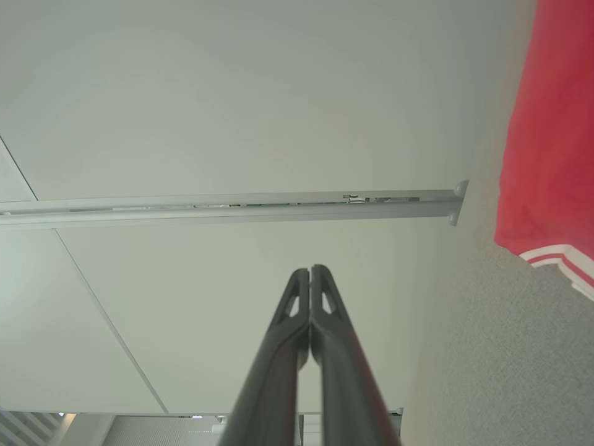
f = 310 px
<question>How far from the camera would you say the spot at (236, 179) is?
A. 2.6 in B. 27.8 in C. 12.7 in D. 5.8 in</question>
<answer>B</answer>
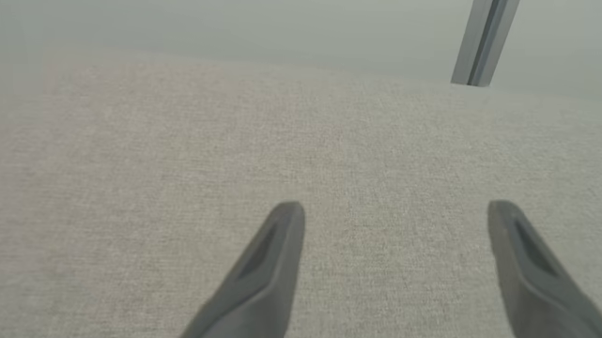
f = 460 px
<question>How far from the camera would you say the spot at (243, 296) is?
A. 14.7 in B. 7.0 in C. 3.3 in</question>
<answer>C</answer>
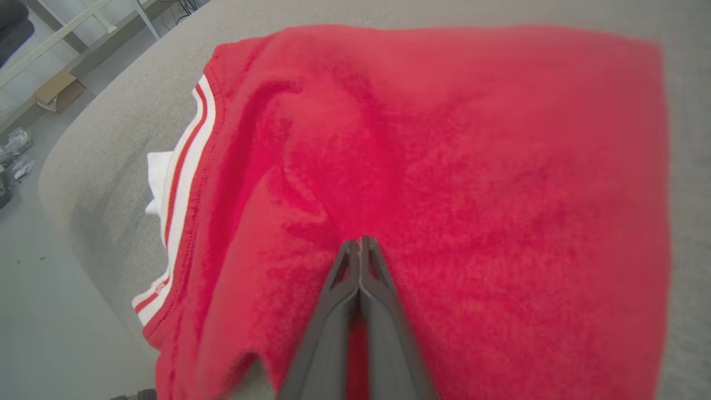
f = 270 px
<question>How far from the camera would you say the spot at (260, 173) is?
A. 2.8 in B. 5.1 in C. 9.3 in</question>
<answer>B</answer>
